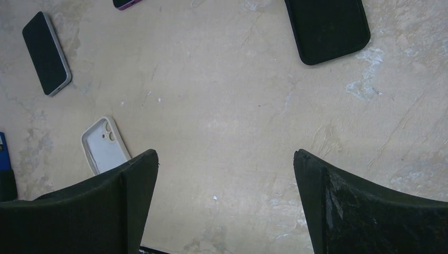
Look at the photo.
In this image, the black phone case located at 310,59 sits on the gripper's right.
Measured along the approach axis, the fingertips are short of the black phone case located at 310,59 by 151 millimeters.
